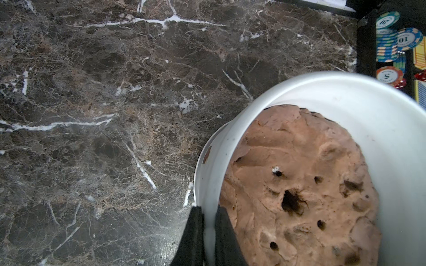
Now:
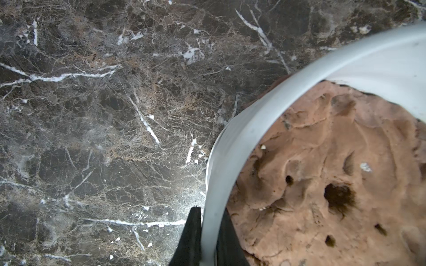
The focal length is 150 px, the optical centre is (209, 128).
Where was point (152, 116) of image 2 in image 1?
[149, 162]
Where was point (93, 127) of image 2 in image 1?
[84, 177]
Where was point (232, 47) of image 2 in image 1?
[221, 99]
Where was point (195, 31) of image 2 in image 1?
[189, 85]
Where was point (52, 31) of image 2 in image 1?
[45, 81]
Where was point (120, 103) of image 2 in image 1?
[116, 150]
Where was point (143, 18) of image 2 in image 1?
[142, 73]
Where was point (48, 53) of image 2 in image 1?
[38, 102]
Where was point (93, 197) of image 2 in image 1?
[77, 258]
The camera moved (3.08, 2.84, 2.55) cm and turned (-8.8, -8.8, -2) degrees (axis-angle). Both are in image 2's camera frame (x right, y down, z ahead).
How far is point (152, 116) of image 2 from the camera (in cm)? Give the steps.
Same point in image 1: (149, 162)
Lens distortion: small
Corrected for the turn = (149, 162) rotated by (8.8, 8.8, 2) degrees = (175, 136)
Disparity in x = 175 - 152 = 23 px
Pixels from centre = 175 - 209 = -34 px
Depth = (focal length × move right - pixels from centre × move ahead) / disparity = (150 × 3.08 - (-34) × 2.55) / 23 = (462 - (-86.7)) / 23 = 548.7 / 23 = 23.9 cm
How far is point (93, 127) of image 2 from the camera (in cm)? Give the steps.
Same point in image 1: (84, 177)
Lens distortion: small
Corrected for the turn = (84, 177) rotated by (8.8, 8.8, 2) degrees = (121, 145)
Disparity in x = 121 - 93 = 28 px
Pixels from centre = 121 - 209 = -88 px
Depth = (focal length × move right - pixels from centre × move ahead) / disparity = (150 × 3.08 - (-88) × 2.55) / 28 = (462 - (-224.4)) / 28 = 686.4 / 28 = 24.5 cm
